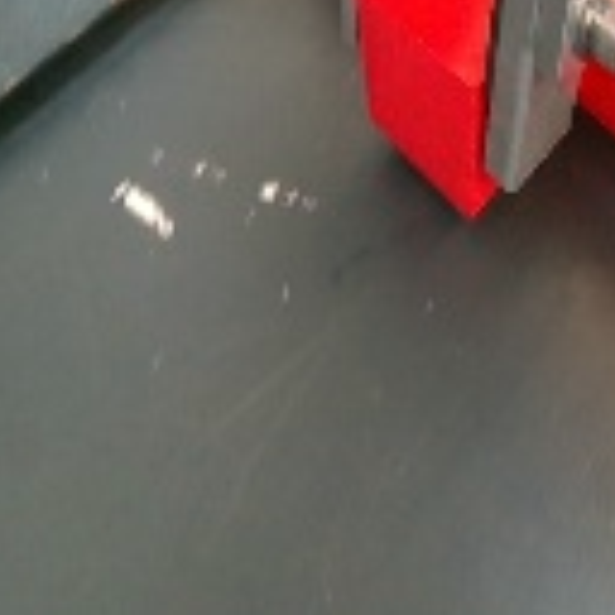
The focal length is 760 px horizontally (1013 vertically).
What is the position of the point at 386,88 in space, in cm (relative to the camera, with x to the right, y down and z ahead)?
(1.7, -3.4, 15.4)

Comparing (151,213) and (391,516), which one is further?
(151,213)

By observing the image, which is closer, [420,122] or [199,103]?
[420,122]

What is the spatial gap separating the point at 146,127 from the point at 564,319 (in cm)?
10.1

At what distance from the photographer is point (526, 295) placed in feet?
0.476

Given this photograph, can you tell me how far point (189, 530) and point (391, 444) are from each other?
0.122 ft

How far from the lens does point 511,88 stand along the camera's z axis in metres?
0.122

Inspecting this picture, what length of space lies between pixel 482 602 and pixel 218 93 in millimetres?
106

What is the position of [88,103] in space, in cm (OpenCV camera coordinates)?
(-5.2, -3.7, 18.6)

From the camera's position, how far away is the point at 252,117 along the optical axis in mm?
176

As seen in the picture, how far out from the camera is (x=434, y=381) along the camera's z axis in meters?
0.141

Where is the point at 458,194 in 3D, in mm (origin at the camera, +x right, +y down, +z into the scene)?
(30, -17, 147)

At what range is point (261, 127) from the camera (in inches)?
6.85

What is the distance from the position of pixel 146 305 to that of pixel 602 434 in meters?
0.092

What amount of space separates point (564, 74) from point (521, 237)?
3.3cm

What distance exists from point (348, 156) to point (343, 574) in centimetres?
6.9

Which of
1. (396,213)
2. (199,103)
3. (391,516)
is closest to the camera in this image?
(391,516)

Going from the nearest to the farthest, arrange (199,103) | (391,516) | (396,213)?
(391,516) → (396,213) → (199,103)

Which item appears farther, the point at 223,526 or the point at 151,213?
the point at 151,213

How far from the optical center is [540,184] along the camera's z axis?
0.507 ft

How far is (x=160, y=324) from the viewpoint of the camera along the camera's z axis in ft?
0.516

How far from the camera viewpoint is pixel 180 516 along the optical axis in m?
0.140

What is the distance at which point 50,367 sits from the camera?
15.8cm
